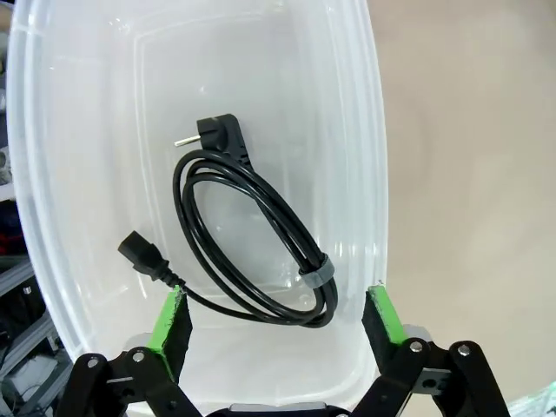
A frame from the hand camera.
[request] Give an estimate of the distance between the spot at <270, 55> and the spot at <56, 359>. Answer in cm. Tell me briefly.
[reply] Straight-line distance, the spot at <270, 55> to the spot at <56, 359>: 164.9 centimetres.
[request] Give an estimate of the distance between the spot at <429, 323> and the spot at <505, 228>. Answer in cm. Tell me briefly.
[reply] Straight-line distance, the spot at <429, 323> to the spot at <505, 228>: 12.8 centimetres.
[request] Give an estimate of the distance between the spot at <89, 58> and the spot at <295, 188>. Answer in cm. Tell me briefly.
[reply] Straight-line distance, the spot at <89, 58> to the spot at <295, 188>: 20.4 centimetres.
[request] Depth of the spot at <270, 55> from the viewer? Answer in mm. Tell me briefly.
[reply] From the viewpoint of this photo, the spot at <270, 55> is 233 millimetres away.
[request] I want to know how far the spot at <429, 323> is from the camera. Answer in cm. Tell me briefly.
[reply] The spot at <429, 323> appears at a camera distance of 29.4 centimetres.
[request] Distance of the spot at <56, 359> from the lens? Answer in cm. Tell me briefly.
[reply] From where the picture was taken, the spot at <56, 359> is about 116.1 centimetres away.
